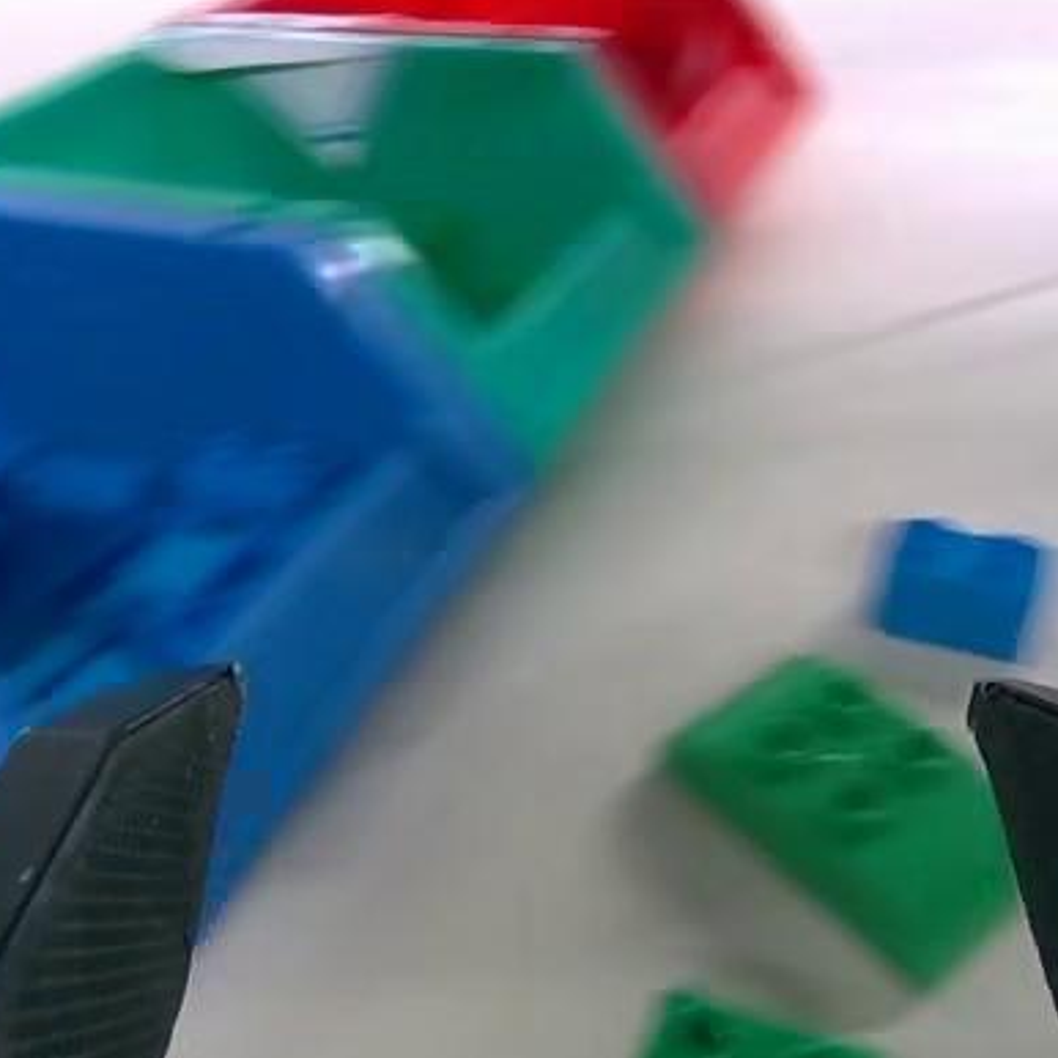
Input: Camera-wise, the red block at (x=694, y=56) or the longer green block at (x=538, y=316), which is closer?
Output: The longer green block.
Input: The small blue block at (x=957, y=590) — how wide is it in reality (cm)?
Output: 2.9 centimetres.
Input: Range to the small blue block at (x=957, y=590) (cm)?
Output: 21.3 centimetres.
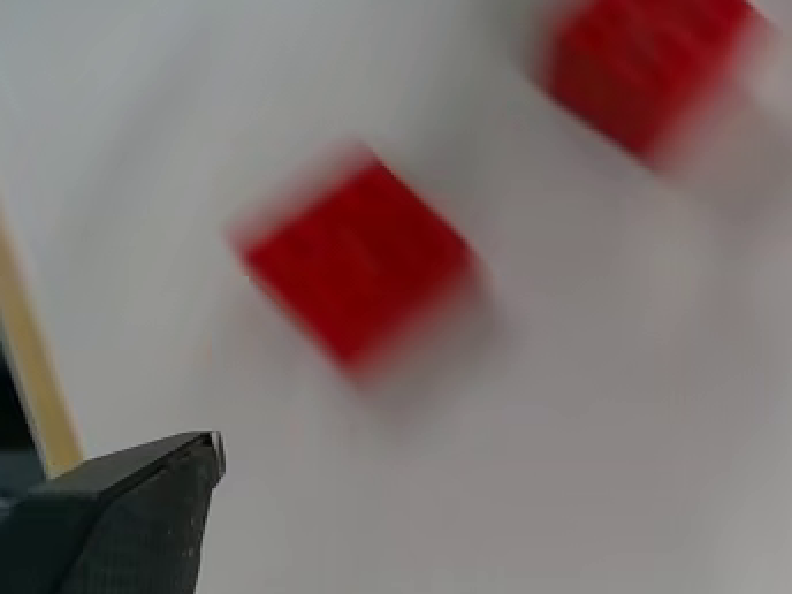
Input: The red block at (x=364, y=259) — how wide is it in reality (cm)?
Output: 3.0 centimetres.
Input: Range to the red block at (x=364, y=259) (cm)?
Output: 15.9 centimetres.
